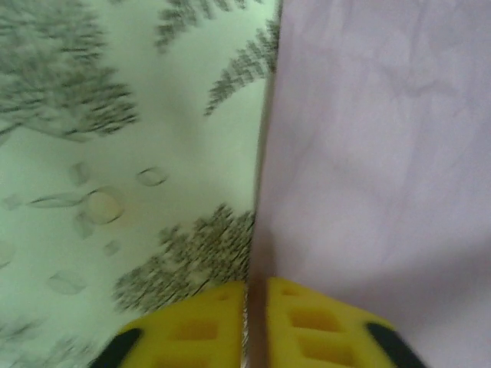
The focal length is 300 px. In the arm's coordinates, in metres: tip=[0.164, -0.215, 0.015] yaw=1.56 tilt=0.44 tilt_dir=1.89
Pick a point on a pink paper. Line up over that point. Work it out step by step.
Pink paper: pixel (374, 218)
Spot straight below the gripper: (253, 293)
Offset right in the picture ~ 0.045 m
Offset up in the picture ~ 0.017 m
Picture right, in the arm's axes = (cos(yaw), sin(yaw)) = (cos(1.56), sin(1.56)) = (0.011, 1.000)
Picture up, in the arm's axes = (-sin(yaw), cos(yaw)) = (-1.000, 0.011)
Move = offset right * picture right + offset up * picture up = 0.045 * (0.011, 1.000) + 0.017 * (-1.000, 0.011) = (-0.017, 0.045) m
New position = tip + move = (0.164, -0.215) + (-0.017, 0.045) = (0.147, -0.170) m
Length of the move = sqrt((-0.017)**2 + 0.045**2) = 0.048 m
Already lined up (within 0.02 m)? 0.048 >= 0.02, so no
